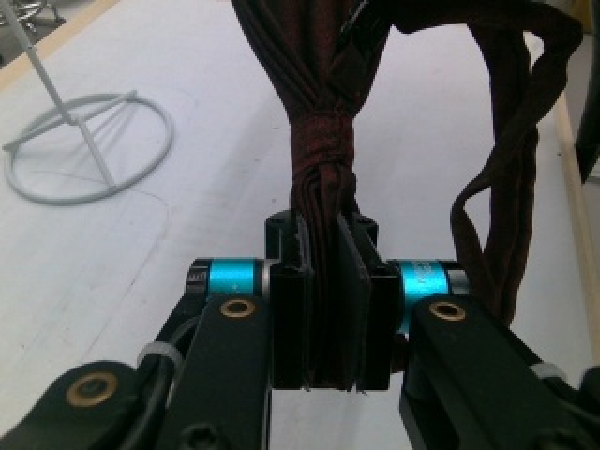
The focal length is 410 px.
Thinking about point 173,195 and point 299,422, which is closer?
point 299,422

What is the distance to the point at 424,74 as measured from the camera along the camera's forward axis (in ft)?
1.300

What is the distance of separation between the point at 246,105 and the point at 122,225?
15.8cm

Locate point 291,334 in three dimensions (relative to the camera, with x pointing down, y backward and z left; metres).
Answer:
(0.021, -0.079, 0.002)

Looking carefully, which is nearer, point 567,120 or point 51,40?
point 567,120

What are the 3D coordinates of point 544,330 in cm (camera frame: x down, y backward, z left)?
(5.9, -23.5, -13.7)

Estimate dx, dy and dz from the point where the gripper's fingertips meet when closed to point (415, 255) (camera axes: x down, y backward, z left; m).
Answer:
(0.012, -0.151, -0.070)

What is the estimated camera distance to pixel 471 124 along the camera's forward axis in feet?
1.142

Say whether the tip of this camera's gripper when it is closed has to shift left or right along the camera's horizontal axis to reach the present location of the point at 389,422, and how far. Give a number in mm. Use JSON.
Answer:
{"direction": "right", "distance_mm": 40}

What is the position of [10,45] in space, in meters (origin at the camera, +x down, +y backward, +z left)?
(-0.787, -1.703, 1.273)

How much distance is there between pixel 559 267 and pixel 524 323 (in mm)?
51

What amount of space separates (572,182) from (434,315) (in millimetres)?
295

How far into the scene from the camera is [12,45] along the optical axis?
5.587 feet

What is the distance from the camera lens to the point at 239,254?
265 millimetres

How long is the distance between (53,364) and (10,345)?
0.032 m

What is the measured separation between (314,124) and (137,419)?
0.067m

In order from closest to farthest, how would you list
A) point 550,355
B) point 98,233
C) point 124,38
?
point 550,355 < point 98,233 < point 124,38

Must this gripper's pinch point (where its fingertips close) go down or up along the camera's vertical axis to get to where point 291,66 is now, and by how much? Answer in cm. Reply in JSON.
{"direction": "up", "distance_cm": 4.3}

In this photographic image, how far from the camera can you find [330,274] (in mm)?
92

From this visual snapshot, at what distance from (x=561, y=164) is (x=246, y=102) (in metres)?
0.260

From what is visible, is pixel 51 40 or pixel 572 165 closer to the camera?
pixel 572 165

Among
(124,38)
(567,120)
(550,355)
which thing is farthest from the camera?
(124,38)

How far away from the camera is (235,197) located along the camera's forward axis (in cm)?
29.6

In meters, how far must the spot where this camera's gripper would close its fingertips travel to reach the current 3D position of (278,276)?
0.037

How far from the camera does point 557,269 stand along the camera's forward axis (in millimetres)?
260

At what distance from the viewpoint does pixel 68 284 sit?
0.251 metres

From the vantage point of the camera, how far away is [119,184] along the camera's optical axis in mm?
299
